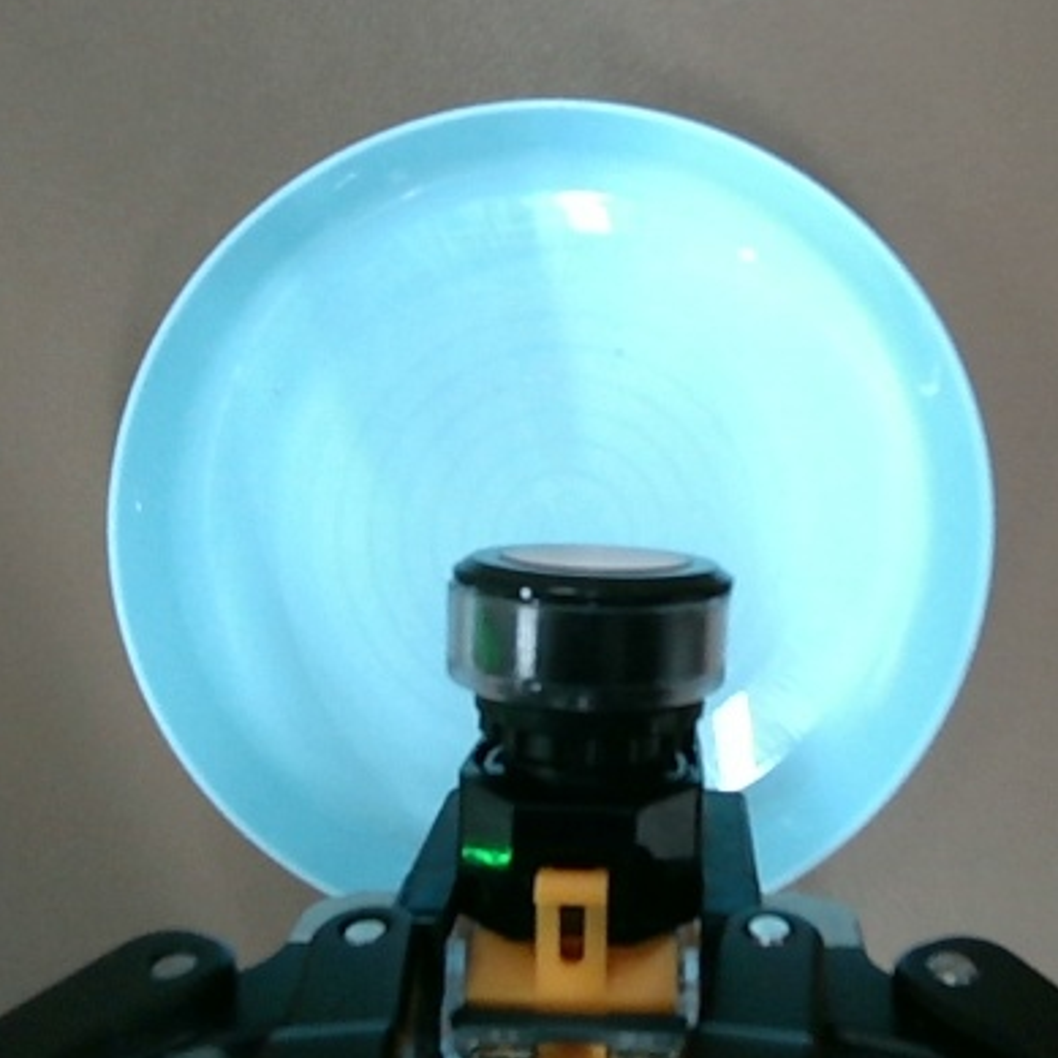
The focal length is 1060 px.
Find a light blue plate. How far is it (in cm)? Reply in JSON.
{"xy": [520, 322], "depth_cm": 22.7}
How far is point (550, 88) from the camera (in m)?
0.223
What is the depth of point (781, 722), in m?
0.251
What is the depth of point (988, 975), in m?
0.107
